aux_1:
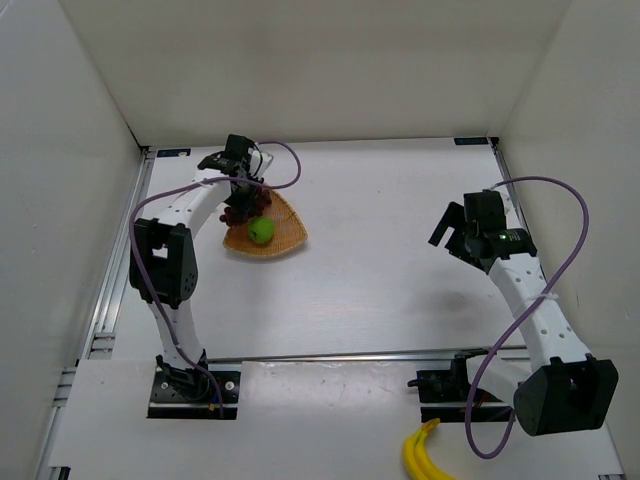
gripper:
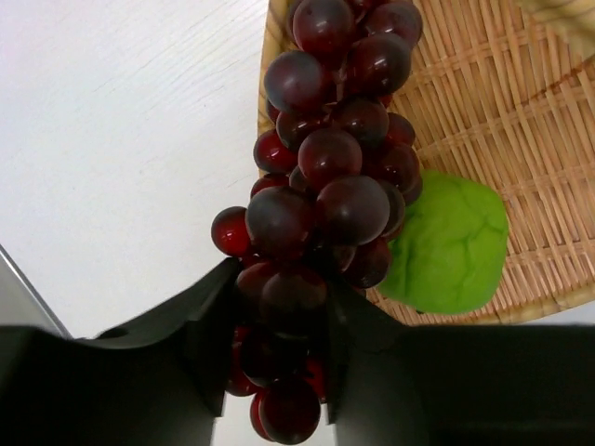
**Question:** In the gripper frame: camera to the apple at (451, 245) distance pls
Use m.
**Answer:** 0.156 meters

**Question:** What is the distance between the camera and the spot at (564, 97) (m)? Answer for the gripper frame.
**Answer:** 0.160 meters

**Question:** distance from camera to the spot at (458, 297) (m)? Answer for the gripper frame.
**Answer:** 0.159 meters

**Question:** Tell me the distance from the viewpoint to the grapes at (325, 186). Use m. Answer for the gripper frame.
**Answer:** 0.107 meters

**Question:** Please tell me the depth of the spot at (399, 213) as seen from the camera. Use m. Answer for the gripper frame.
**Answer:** 0.121 meters

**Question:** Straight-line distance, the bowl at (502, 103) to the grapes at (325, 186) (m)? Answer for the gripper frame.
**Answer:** 0.119 meters

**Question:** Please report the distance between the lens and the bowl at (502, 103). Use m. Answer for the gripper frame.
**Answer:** 0.171 meters

